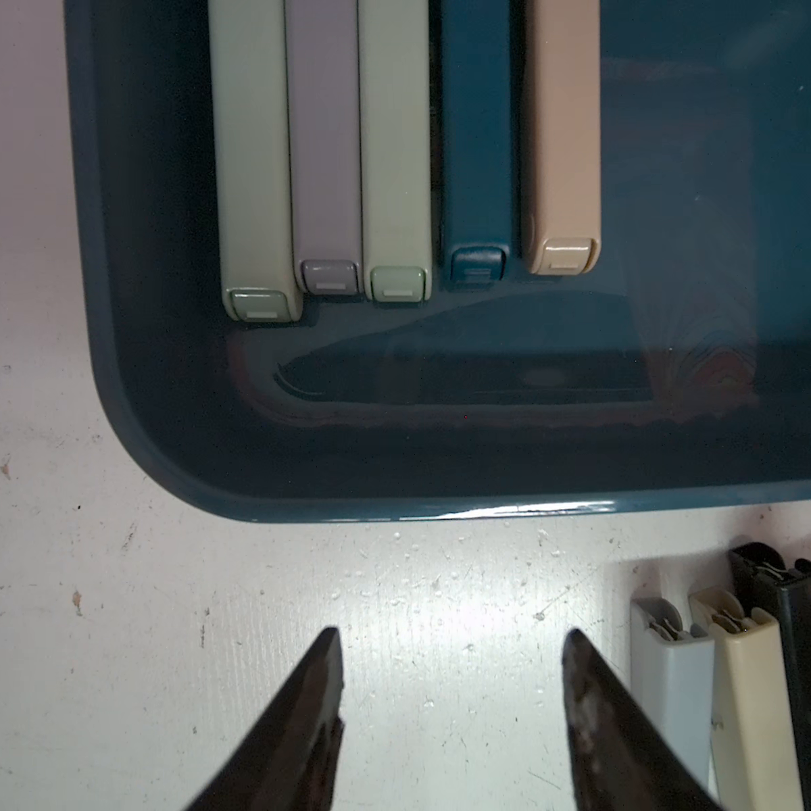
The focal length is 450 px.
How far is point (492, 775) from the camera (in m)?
0.23
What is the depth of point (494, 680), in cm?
22.9
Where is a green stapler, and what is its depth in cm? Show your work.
Position in the image: (397, 154)
Endpoints: (361, 151), (429, 150)
Size in the image = √((429 − 361)² + (151 − 150)²) = 68 px
Physical size ≈ 2.7 cm
Depth = focal length × physical size ÷ size in the image = 450 × 2.7 ÷ 68 = 17.9 cm
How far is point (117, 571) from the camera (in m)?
0.20
